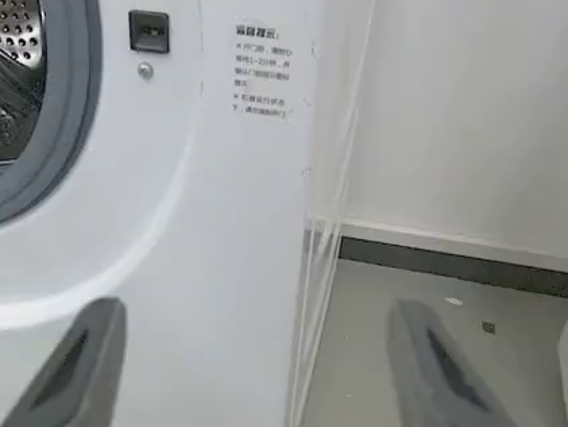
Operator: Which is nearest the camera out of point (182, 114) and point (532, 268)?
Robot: Point (182, 114)
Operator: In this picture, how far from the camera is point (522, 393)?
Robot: 31.9in
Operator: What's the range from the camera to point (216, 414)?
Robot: 19.7in
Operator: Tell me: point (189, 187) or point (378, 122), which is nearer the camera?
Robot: Point (189, 187)
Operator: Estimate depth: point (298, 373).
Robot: 21.5in
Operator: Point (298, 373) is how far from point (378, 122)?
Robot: 18.3in
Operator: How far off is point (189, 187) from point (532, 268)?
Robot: 27.9in
